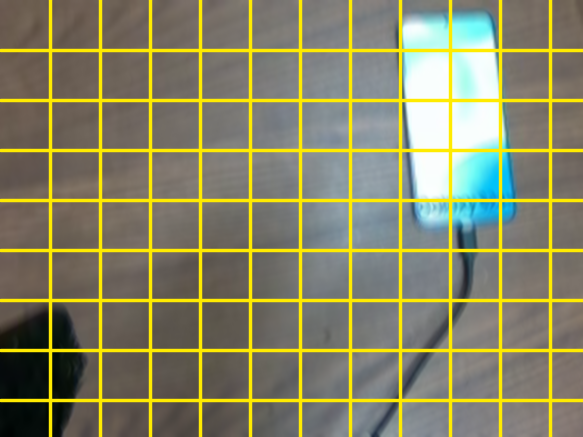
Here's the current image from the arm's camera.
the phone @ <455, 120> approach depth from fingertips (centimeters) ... 31.9
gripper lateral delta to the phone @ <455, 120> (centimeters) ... right: 7.4
